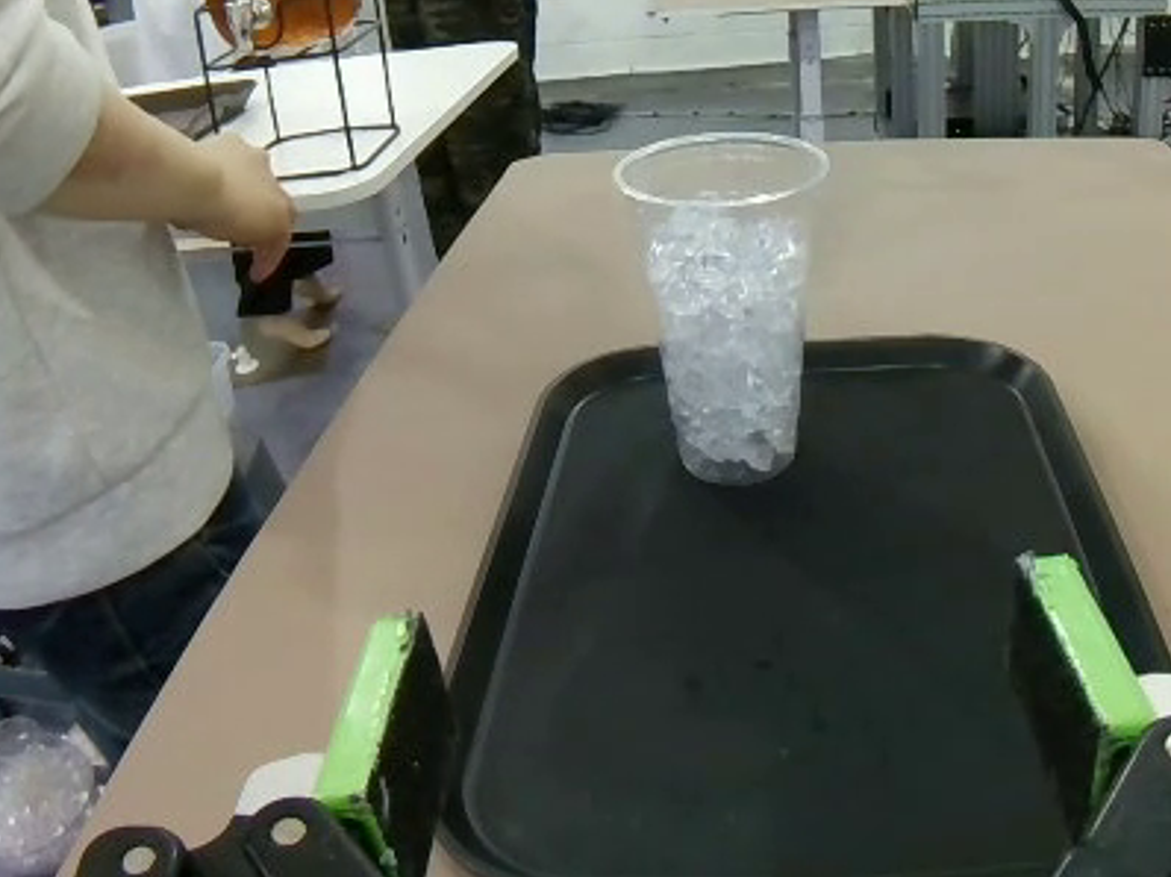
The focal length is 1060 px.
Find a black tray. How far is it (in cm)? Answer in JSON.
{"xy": [737, 696], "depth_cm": 37.6}
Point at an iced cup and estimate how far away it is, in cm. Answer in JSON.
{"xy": [722, 201], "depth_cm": 41.9}
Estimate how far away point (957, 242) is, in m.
0.726
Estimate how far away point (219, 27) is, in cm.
85.3
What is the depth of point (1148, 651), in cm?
36.4
